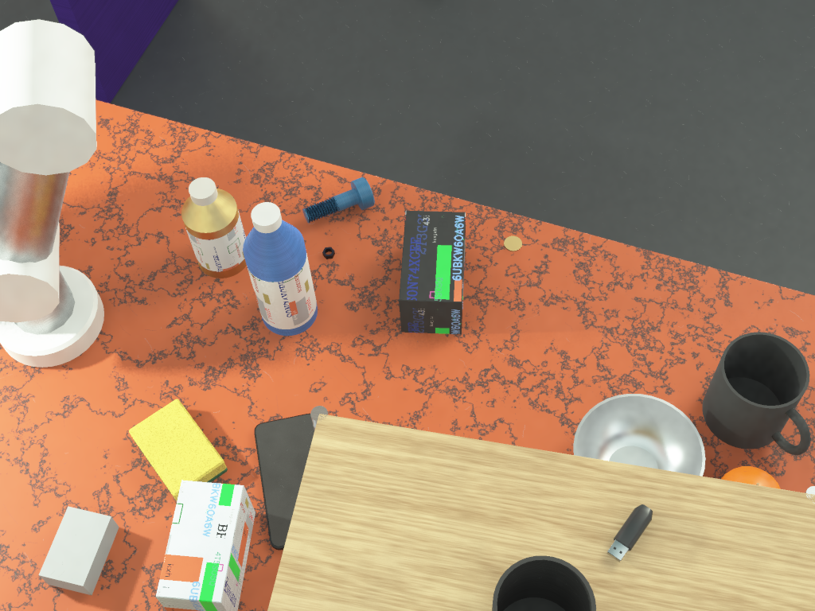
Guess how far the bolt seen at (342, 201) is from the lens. 132.9 cm
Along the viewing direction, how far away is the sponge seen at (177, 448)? 116.8 cm
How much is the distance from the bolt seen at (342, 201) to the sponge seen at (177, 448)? 36.2 cm
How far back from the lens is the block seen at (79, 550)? 110.6 cm
